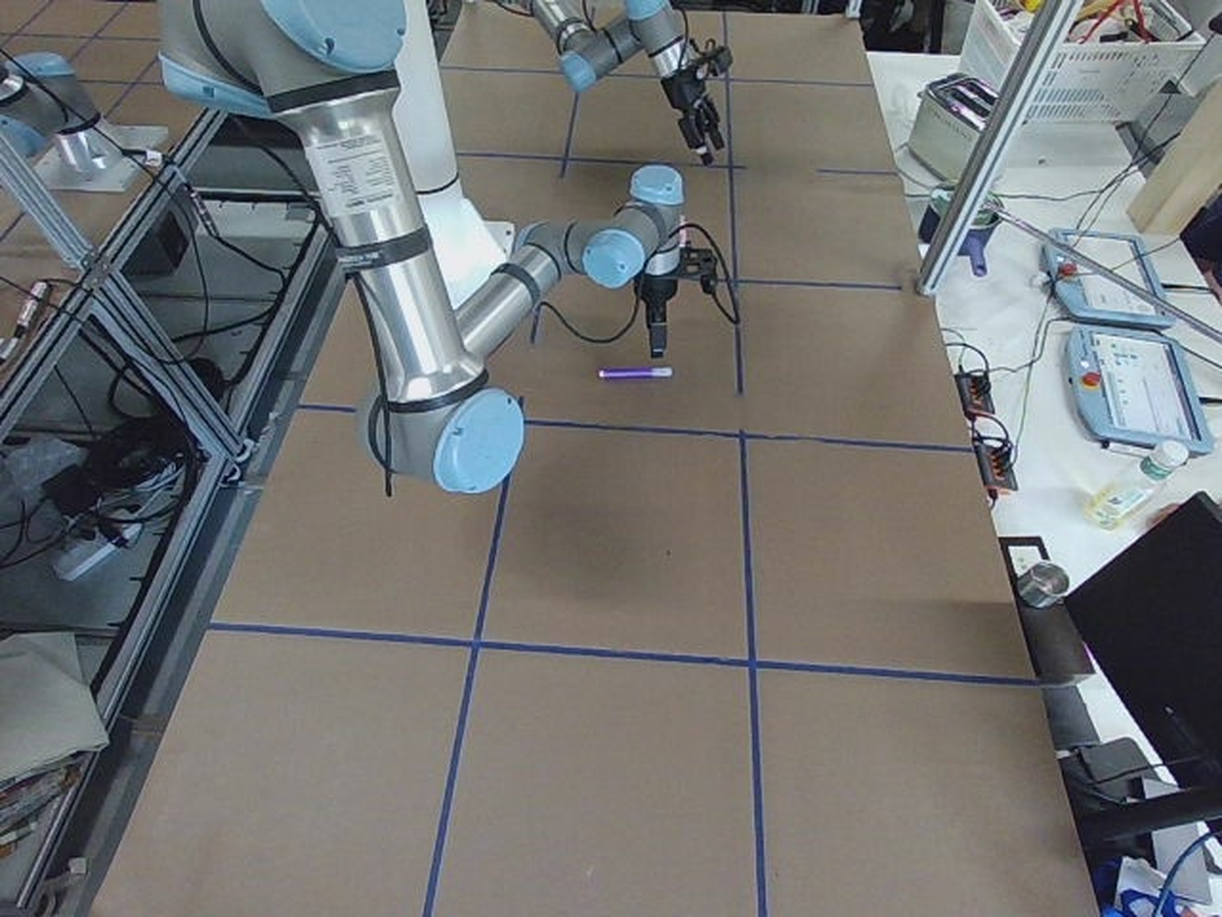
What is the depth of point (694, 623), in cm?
103.9
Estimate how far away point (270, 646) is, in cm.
102.1
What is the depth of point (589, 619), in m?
1.044
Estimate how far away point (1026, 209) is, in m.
1.783
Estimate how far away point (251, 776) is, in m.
0.925
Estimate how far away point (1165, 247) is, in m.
1.666
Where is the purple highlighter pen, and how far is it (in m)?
(665, 371), 1.315 m
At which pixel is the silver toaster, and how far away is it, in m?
(951, 113), 1.744 m
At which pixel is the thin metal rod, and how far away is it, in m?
(1190, 321), 1.500 m
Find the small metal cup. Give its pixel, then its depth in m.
(1045, 585), 1.089 m
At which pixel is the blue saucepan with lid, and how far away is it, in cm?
(991, 211), 163.1 cm
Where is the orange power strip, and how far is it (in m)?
(976, 392), 1.379 m
